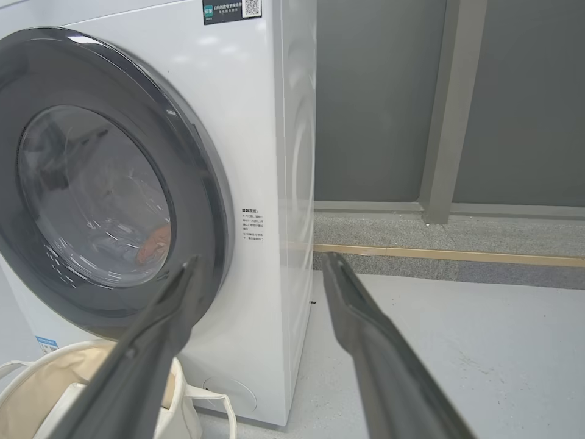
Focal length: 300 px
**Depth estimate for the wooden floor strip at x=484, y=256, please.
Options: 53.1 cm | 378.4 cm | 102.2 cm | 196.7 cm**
102.2 cm

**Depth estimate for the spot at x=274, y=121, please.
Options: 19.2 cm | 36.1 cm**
36.1 cm

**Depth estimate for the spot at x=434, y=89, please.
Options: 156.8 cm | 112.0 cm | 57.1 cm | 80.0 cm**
112.0 cm

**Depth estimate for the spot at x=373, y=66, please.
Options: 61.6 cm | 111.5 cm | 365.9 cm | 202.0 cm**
111.5 cm

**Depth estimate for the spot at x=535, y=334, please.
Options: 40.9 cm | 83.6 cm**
83.6 cm

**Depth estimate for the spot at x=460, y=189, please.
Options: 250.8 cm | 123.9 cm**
123.9 cm

